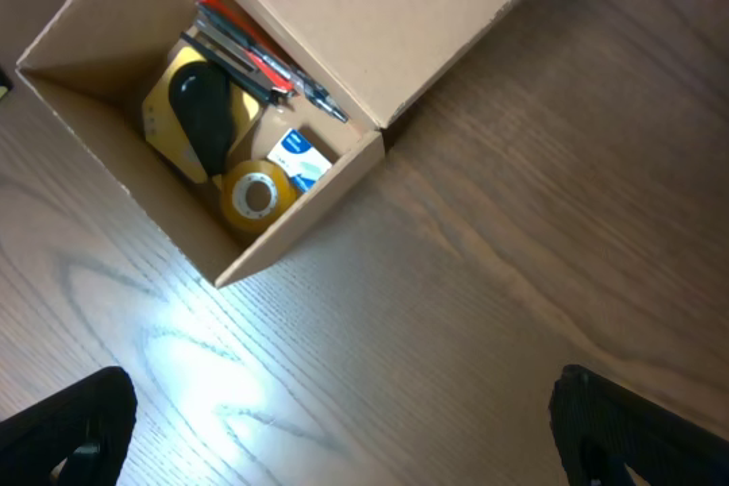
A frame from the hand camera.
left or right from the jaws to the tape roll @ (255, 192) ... left
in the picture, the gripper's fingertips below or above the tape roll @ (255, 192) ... below
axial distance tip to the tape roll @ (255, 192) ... 0.251 meters
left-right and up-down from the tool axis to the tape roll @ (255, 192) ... left by 0.064 meters / down by 0.035 meters
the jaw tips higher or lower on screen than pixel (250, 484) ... higher
